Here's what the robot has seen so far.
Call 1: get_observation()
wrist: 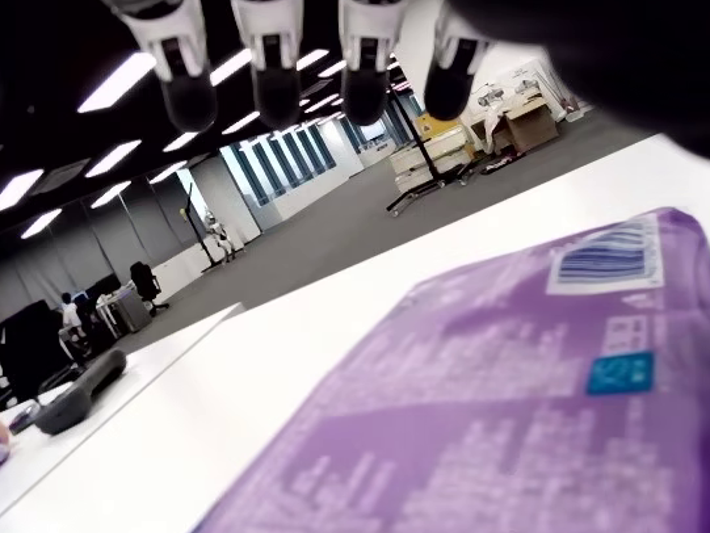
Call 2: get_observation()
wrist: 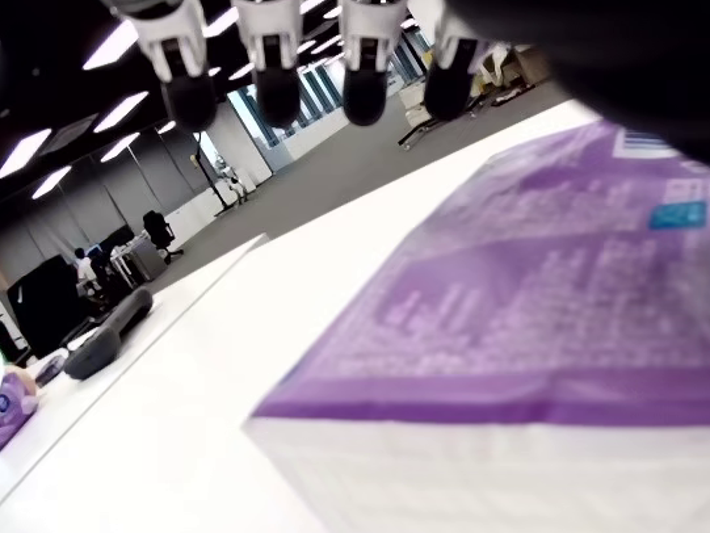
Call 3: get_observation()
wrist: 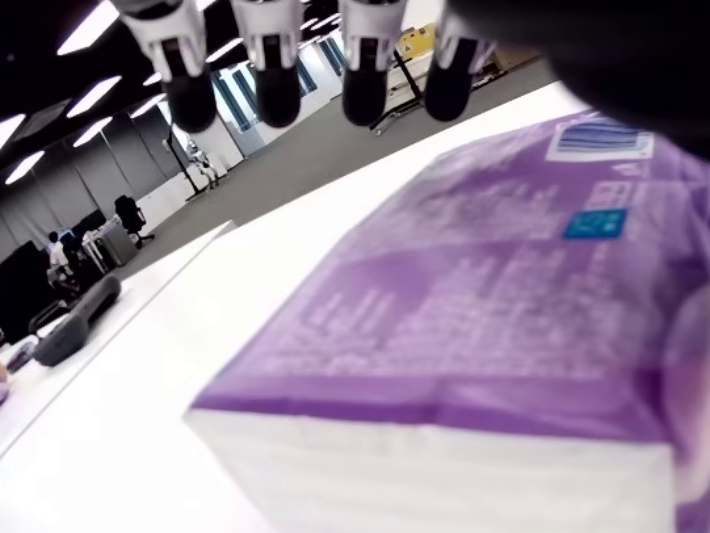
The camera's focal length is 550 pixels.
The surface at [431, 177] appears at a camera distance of 13.9 centimetres.
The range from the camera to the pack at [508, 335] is 7.1 centimetres.
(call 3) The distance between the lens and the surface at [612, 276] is 7.3 centimetres.
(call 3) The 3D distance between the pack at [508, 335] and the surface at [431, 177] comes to 7.5 centimetres.
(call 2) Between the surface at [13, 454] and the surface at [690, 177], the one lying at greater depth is the surface at [13, 454].
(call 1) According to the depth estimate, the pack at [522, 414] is 7.2 centimetres from the camera.
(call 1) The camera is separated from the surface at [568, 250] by 12.1 centimetres.
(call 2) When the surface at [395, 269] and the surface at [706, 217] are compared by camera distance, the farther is the surface at [395, 269].
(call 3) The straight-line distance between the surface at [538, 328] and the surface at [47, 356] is 66.3 centimetres.
